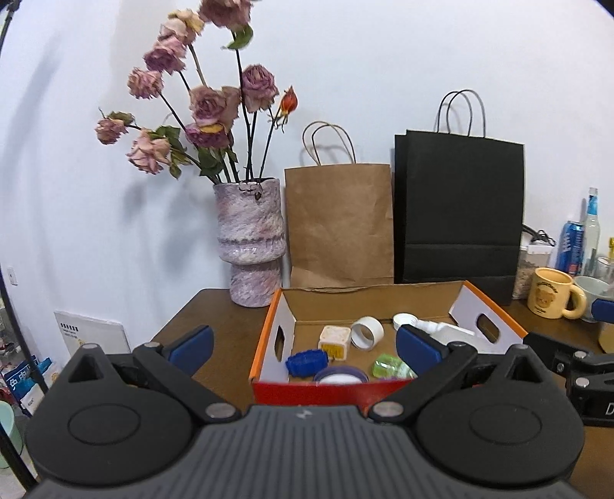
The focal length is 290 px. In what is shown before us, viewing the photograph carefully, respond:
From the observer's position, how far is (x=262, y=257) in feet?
1.72

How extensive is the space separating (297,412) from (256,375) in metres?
0.23

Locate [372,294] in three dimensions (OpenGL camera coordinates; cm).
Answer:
(11.4, -6.6, -47.6)

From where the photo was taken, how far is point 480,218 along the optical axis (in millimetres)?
465

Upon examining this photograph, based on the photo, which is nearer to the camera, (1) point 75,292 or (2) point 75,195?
(2) point 75,195

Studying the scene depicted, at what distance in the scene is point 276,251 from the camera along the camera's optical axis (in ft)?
1.77

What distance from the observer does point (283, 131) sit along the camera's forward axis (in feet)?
1.87

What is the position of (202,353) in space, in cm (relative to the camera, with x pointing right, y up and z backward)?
(-4.8, -4.5, -12.3)

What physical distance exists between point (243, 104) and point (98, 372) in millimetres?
424

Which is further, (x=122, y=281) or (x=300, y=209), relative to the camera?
(x=122, y=281)

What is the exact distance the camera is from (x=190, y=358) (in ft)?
0.36

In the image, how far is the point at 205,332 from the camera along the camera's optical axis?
0.13 m

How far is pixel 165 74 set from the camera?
0.54 meters

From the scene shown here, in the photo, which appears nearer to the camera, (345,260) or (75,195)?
(345,260)

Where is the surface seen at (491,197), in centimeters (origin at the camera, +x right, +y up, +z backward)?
(35.1, 11.1, -45.0)

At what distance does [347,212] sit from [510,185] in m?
0.34

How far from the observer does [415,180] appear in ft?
1.53

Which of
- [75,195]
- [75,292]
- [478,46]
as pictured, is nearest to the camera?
[478,46]

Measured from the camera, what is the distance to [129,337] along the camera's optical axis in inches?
31.24

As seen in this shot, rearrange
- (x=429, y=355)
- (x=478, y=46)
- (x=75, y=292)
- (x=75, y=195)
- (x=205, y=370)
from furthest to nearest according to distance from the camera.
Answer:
(x=75, y=292) > (x=75, y=195) > (x=478, y=46) > (x=205, y=370) > (x=429, y=355)

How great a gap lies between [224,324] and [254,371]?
0.26 m

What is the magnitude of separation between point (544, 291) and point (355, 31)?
67.5cm

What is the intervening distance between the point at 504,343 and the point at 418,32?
2.113ft
